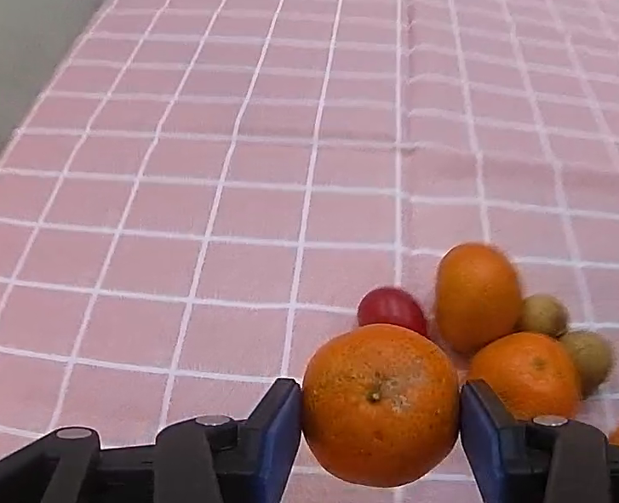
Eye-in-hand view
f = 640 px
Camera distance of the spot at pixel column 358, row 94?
About 0.393 m
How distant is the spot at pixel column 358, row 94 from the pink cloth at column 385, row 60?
About 0.048 m
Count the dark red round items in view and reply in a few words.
Just one.
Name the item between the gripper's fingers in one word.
Orange
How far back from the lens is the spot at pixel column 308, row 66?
About 0.414 m
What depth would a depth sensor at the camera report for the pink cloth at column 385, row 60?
About 0.421 m
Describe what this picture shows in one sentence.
A gripper holds an orange above a pink tablecloth with a white grid pattern, with several other round fruits lying close by.
